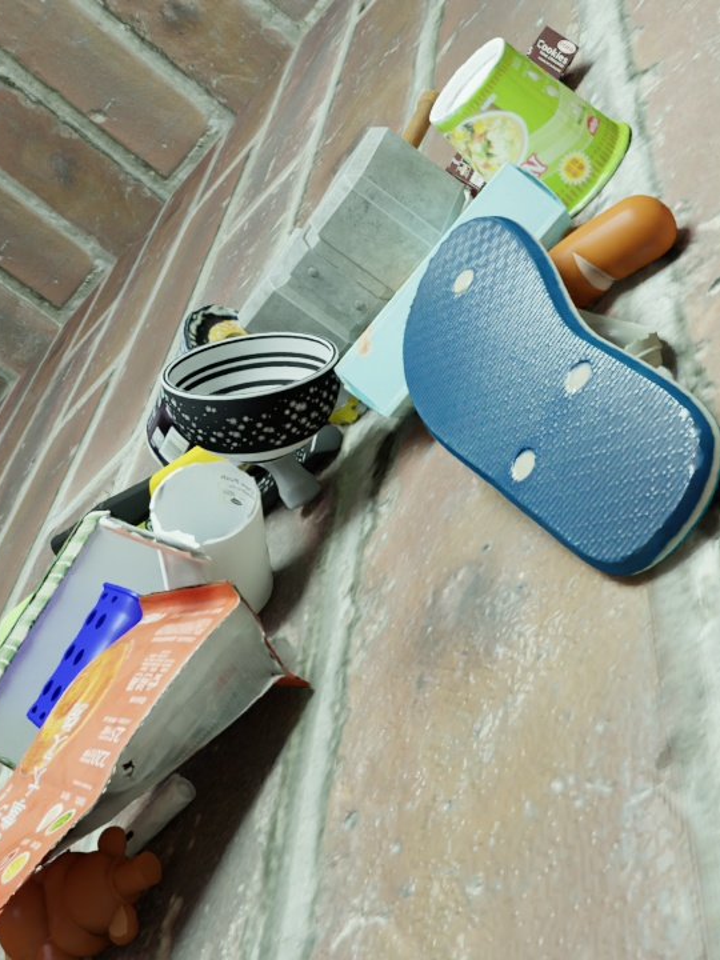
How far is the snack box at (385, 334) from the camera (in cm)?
79.3
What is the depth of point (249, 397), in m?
0.80
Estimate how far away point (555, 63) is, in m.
0.97
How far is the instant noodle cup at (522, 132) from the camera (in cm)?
83.4
